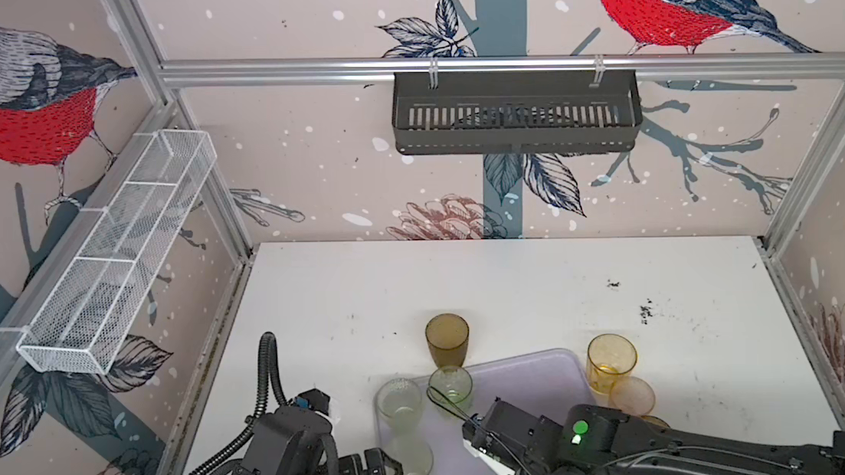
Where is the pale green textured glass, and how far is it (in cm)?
(401, 401), 93.0 cm
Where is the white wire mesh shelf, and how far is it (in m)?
(94, 302), 0.736 m
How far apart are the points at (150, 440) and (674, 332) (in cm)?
96.6
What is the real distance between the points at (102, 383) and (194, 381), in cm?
24.3
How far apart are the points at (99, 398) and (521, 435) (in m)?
0.651
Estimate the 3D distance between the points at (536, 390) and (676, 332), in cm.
31.7
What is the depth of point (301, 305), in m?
1.127
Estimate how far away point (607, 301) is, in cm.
114.1
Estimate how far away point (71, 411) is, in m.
0.770
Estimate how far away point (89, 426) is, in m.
0.805
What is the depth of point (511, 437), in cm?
59.4
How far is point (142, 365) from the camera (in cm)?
92.8
